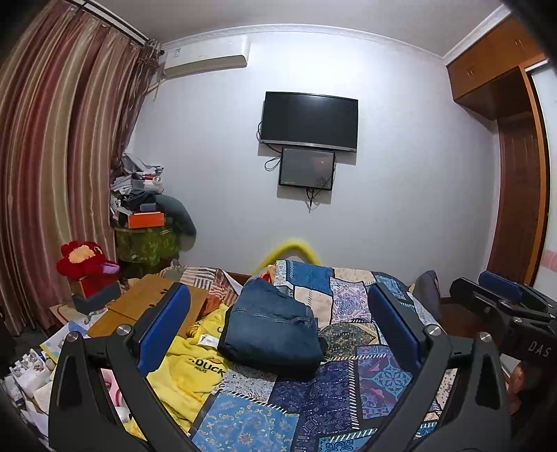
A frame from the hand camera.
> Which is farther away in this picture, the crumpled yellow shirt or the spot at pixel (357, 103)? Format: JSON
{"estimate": "spot at pixel (357, 103)"}
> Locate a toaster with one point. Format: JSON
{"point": null}
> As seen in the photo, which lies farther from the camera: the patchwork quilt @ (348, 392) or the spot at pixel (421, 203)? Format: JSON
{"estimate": "spot at pixel (421, 203)"}
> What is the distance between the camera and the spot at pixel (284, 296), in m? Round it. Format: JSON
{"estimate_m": 0.6}
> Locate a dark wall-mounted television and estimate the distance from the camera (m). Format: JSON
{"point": [309, 120], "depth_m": 1.4}
